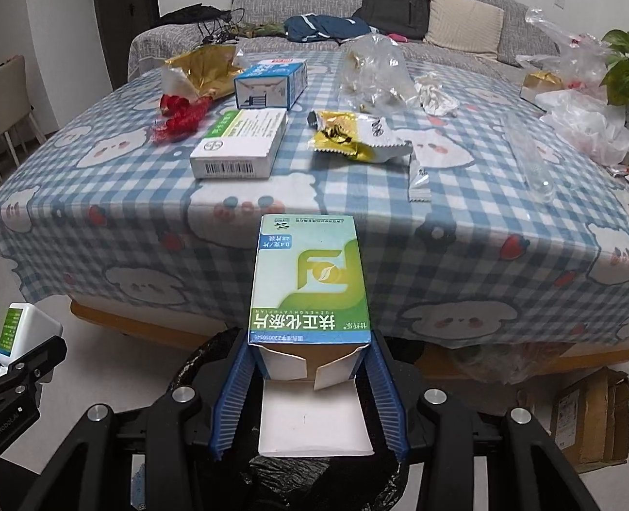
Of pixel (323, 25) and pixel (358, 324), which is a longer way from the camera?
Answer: Pixel (323, 25) is farther.
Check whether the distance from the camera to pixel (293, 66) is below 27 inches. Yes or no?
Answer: Yes.
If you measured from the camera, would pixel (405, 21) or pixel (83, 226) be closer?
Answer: It looks like pixel (83, 226) is nearer.
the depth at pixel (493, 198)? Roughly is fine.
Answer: Roughly 8 inches.
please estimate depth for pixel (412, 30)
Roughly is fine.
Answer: Looks like 44 inches.
